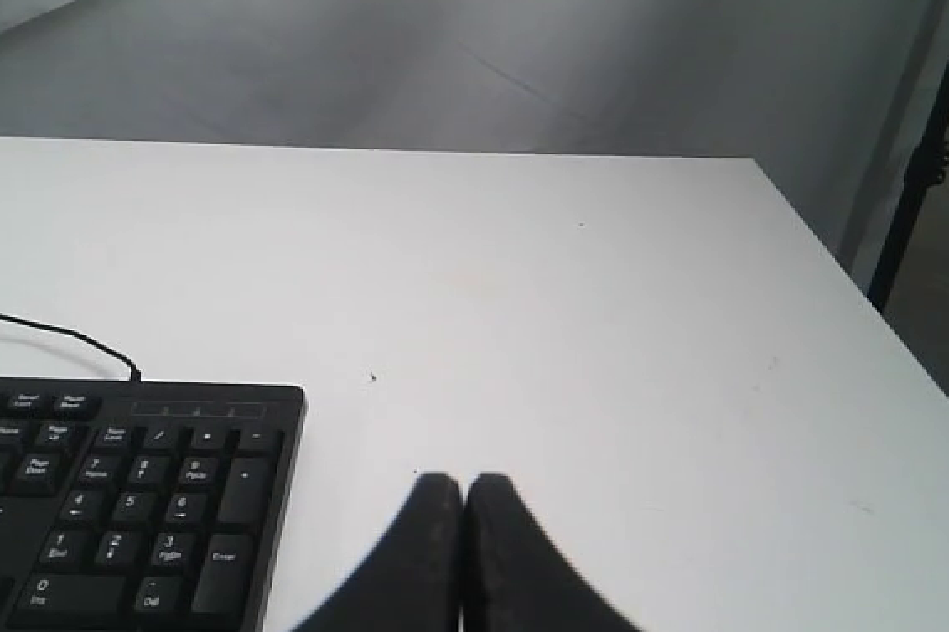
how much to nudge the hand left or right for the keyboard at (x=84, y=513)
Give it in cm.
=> 13.7 centimeters left
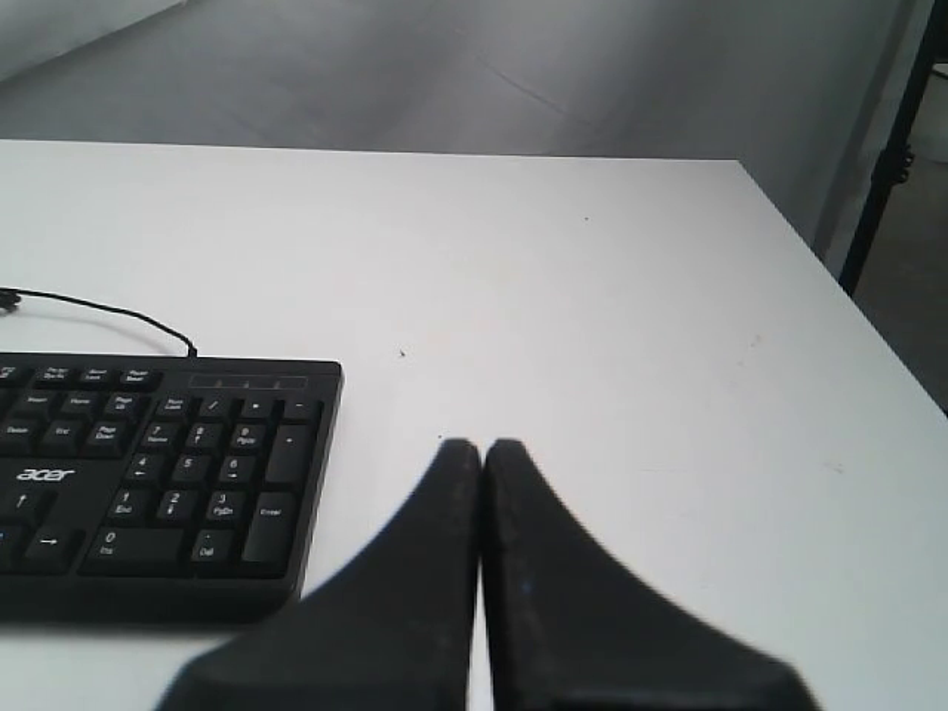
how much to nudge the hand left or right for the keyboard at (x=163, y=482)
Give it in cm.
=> 13.0 centimeters left
